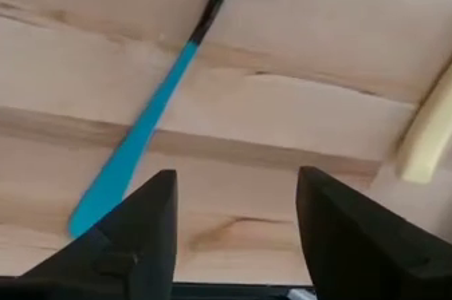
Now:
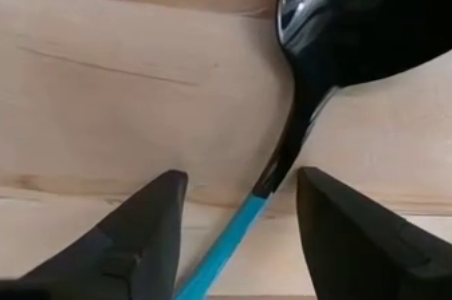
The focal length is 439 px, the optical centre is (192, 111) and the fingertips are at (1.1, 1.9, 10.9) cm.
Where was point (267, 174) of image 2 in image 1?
[196, 31]
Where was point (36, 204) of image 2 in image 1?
[67, 35]
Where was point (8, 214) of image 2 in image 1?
[49, 42]
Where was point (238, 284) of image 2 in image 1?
[174, 120]
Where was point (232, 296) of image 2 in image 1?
[170, 131]
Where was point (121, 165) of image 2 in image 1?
[115, 12]
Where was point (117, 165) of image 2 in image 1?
[113, 12]
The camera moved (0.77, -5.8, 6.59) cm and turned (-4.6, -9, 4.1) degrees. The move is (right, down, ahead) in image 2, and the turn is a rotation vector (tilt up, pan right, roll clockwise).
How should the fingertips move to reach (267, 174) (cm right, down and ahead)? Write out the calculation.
Match in image 1: (196, 31)
Lens distortion: small
Without the rotation = (196, 31) rotated by (4.6, 9, -4.1) degrees = (259, -10)
Parallax in y = -10 - 174 = -184 px
Pixels from centre = -10 - 111 = -121 px
Depth = (focal length * move down - pixels from centre * move ahead) / parallax = (439 * (-5.8) - (-121) * 6.59) / (-184) = (-2546.2 - (-797.39)) / (-184) = -1748.81 / (-184) = 9.5 cm
Right of the camera = (x - centre x) * depth / focal length = (267 - 192) * 9.5 / 439 = 1.6 cm
Down from the camera = (y - centre y) * depth / focal length = (174 - 111) * 9.5 / 439 = 1.4 cm
Offset = (right, down, depth) - fingertips = (1.6, 1.4, 9.5) - (1.1, 1.9, 10.9) = (0.5, -0.5, -1.4) cm
Would the fingertips close on that exact spot? yes
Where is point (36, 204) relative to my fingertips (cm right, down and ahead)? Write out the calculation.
Match in image 1: (67, 35)
Lens distortion: small
Without the rotation = (67, 35) rotated by (4.6, 9, -4.1) degrees = (131, 8)
Parallax in y = 8 - 204 = -196 px
Pixels from centre = 8 - 111 = -103 px
Depth = (focal length * move down - pixels from centre * move ahead) / parallax = (439 * (-5.8) - (-103) * 6.59) / (-196) = (-2546.2 - (-678.77)) / (-196) = -1867.43 / (-196) = 9.5 cm
Right of the camera = (x - centre x) * depth / focal length = (36 - 192) * 9.5 / 439 = -3.4 cm
Down from the camera = (y - centre y) * depth / focal length = (204 - 111) * 9.5 / 439 = 2.0 cm
Offset = (right, down, depth) - fingertips = (-3.4, 2.0, 9.5) - (1.1, 1.9, 10.9) = (-4.5, 0.1, -1.4) cm
Would the fingertips close on that exact spot? maybe
